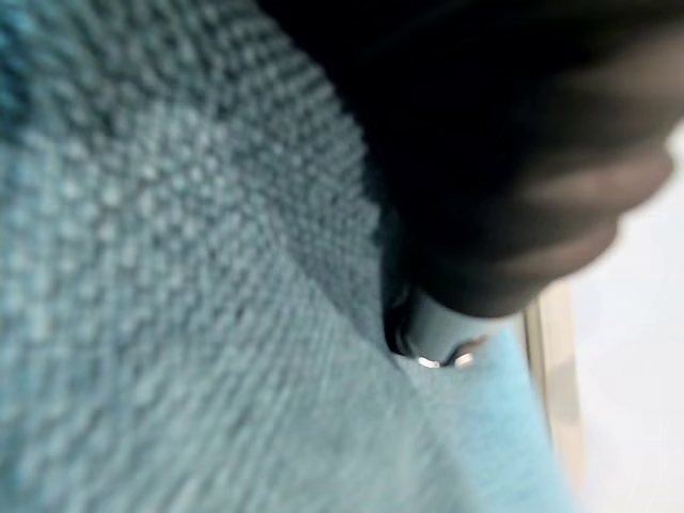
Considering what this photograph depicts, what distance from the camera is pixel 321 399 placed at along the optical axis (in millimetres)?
80

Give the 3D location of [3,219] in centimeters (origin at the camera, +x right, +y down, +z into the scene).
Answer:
(-4.5, -0.7, 4.4)

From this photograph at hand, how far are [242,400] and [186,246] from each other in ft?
0.104

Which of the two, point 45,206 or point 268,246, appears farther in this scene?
point 268,246

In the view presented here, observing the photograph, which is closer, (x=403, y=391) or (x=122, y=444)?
(x=122, y=444)

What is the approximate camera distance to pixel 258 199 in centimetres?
7.0

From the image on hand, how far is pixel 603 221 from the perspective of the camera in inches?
2.18

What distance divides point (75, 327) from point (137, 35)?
44 millimetres

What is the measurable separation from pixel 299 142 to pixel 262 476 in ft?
0.225

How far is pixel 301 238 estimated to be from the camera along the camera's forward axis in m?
0.079

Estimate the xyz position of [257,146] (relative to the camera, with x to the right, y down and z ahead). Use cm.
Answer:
(-1.8, -2.5, 6.5)

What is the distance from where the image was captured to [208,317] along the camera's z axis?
0.063 metres

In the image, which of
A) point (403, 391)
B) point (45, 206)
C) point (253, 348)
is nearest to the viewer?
point (45, 206)

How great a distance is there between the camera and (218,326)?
2.54 inches

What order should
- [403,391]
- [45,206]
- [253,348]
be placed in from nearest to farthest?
[45,206] → [253,348] → [403,391]

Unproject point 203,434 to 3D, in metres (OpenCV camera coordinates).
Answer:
(-0.026, 0.028, 0.060)

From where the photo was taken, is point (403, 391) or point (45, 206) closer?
point (45, 206)

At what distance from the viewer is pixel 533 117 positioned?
0.047m

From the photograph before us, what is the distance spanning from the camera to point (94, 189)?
51 millimetres

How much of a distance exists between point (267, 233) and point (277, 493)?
5.5cm

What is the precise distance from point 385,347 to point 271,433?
3.3cm

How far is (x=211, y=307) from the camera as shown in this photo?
0.209 feet

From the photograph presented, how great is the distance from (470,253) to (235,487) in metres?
0.064
